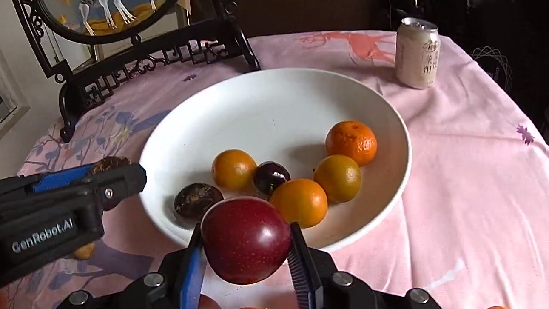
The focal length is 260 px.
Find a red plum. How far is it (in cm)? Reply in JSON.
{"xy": [246, 239], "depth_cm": 9.7}
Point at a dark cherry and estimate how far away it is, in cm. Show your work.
Pixel: (271, 178)
Edges: (256, 188), (282, 165)
Size in the image = √((282 − 256)² + (188 − 165)²) = 35 px
Physical size ≈ 2.8 cm
Distance from the camera = focal length × physical size ÷ size in the image = 260 × 2.8 ÷ 35 = 20.8 cm
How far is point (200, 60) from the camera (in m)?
0.452
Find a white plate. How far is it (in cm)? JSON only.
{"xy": [274, 112], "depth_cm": 30.6}
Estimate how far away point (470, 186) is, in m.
0.178
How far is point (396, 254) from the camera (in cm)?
16.2
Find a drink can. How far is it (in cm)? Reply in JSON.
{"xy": [417, 53], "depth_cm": 26.7}
